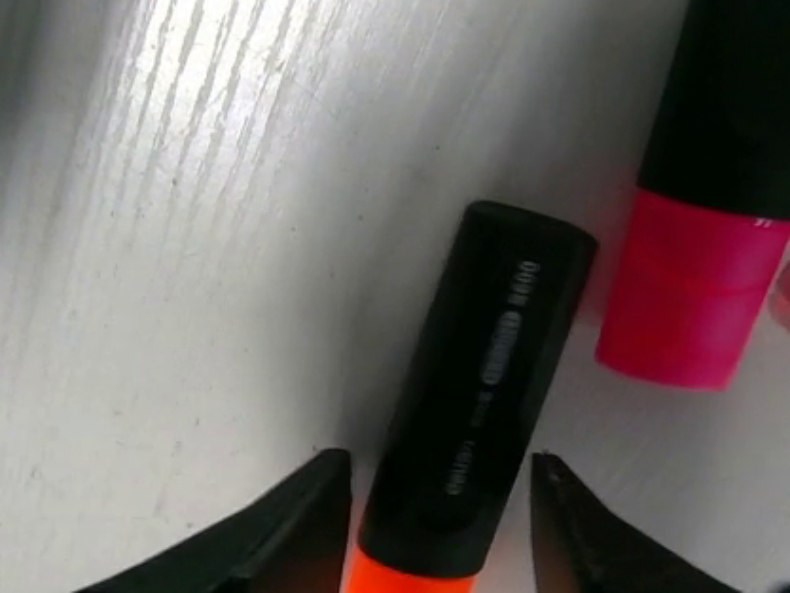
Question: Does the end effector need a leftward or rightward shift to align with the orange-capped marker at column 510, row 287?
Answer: The answer is right.

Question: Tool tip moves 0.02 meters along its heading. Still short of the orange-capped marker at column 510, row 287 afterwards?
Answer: No.

